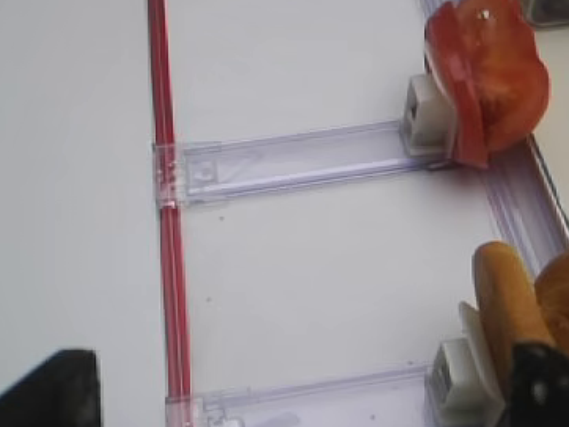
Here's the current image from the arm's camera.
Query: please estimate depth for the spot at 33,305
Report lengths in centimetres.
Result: Roughly 36.9 centimetres from the viewpoint.
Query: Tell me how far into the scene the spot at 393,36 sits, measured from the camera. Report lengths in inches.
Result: Depth: 17.8 inches.
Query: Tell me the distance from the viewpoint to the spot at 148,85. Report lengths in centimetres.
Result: Somewhere near 44.2 centimetres.
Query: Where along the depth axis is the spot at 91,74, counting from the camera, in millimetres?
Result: About 449 millimetres.
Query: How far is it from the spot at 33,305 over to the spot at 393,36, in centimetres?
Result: I'd say 25.0 centimetres.
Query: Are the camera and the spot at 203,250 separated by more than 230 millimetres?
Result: yes
